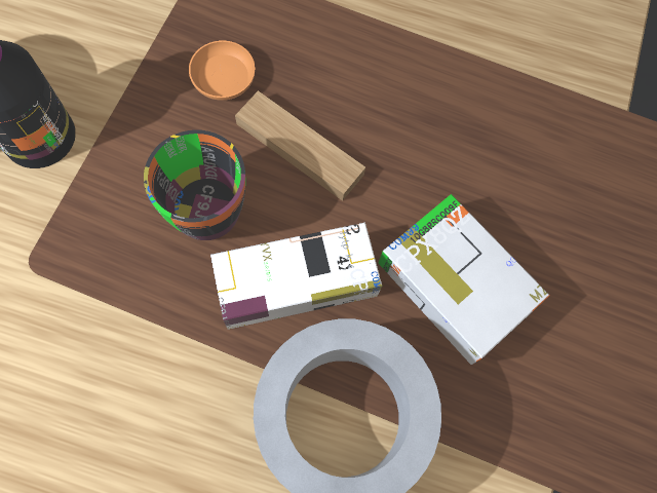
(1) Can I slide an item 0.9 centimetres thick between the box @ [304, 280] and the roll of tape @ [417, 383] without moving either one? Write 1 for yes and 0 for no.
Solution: 1
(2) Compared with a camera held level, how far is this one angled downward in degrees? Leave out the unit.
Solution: 71
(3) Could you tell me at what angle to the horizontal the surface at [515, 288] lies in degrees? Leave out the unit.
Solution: 0
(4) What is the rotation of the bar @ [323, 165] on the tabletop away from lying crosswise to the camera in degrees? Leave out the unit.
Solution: 37
